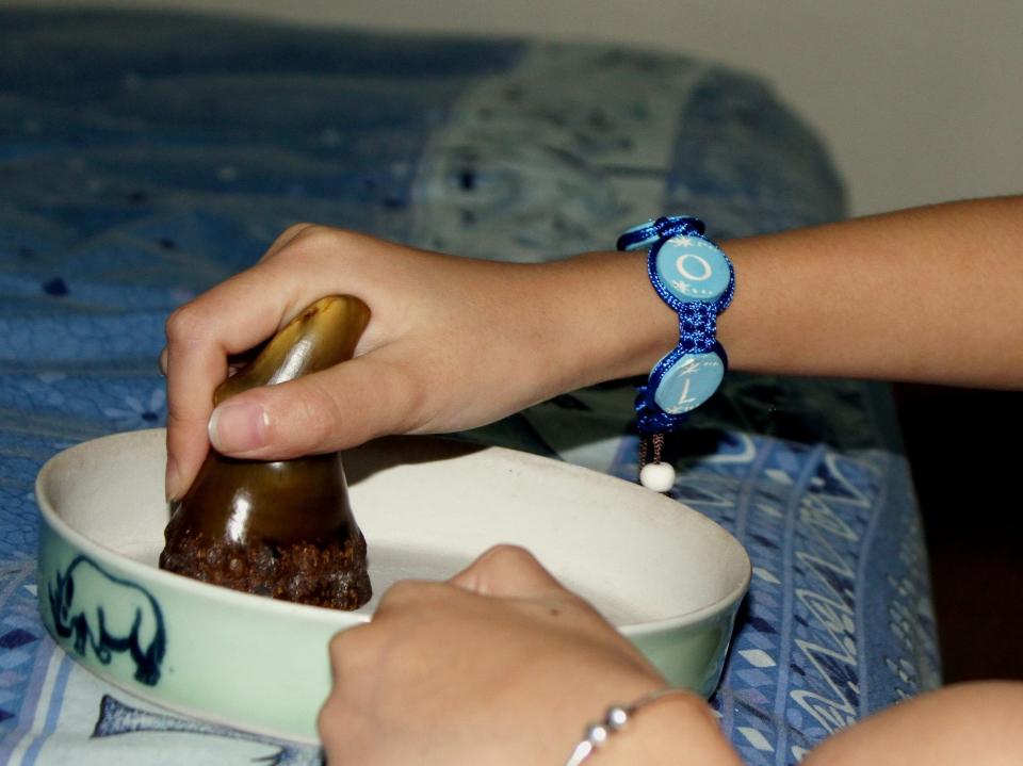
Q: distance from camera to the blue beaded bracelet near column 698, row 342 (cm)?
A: It's roughly 65.1 cm from the lens.
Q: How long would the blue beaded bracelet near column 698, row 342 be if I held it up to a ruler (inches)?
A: My estimate is 3.4 in.
